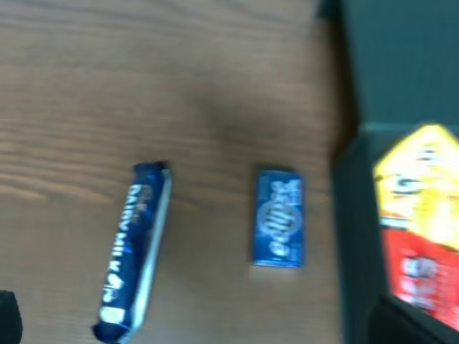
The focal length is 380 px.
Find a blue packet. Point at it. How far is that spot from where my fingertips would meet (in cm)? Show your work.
Where the fingertips would meet: at (187, 314), depth ≈ 9.5 cm
Blue packet: at (130, 276), depth ≈ 28.8 cm
Ahead = object depth - fingertip depth = 28.8 - 9.5 = 19.3 cm
Right of the fingertips ≈ -4.5 cm
Down from the fingertips ≈ 4.0 cm
Total distance = √(ahead² + right² + down²) = √(19.3² + (-4.5)² + 4.0²) = 20.2 cm
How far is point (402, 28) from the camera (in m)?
0.303
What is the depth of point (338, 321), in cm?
29.9
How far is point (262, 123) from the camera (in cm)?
36.4
